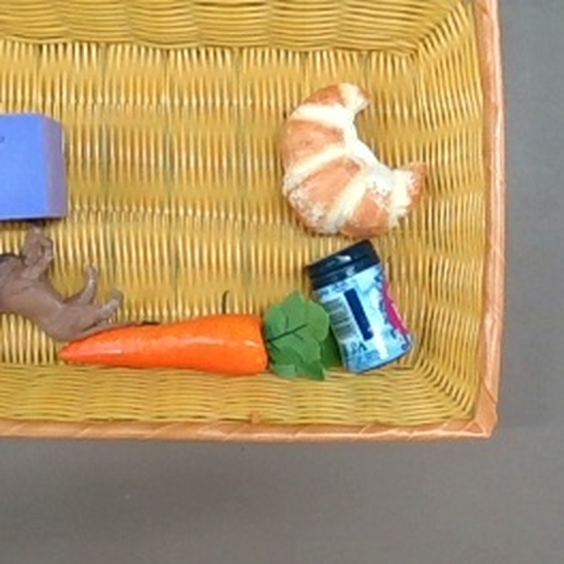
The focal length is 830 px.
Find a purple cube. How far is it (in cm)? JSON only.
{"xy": [3, 157], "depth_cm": 49.5}
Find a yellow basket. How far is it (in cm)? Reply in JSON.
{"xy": [169, 65], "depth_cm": 54.2}
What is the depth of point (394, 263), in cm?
56.1
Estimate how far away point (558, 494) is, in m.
0.589
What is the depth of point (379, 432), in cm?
52.2
